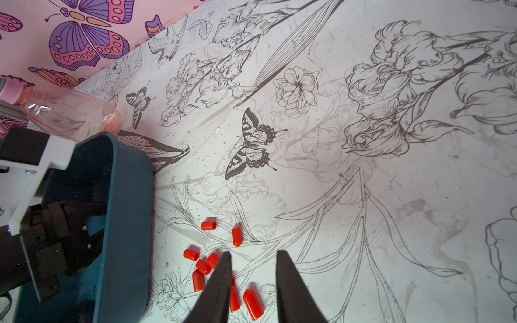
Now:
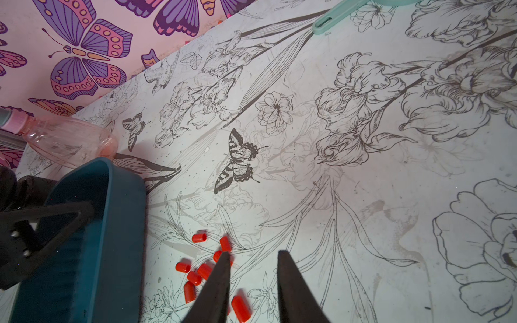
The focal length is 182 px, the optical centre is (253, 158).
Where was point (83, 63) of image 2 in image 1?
[82, 29]
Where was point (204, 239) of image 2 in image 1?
[214, 227]
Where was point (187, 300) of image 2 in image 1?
[196, 289]
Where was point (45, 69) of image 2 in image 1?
[43, 35]
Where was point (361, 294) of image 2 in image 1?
[390, 301]
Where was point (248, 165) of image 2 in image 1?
[264, 150]
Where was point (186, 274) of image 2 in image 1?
[194, 262]
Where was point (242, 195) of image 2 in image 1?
[256, 183]
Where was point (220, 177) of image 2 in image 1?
[232, 161]
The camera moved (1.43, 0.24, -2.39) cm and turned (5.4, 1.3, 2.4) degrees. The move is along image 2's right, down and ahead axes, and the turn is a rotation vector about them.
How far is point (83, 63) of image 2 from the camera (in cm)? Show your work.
In image 1: (82, 29)
Lens distortion: small, but non-square pixels can throw off triangulation
Depth: about 44.3 cm
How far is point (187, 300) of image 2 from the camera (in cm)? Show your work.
In image 1: (196, 289)
Lens distortion: small, but non-square pixels can throw off triangulation
Depth: about 20.7 cm
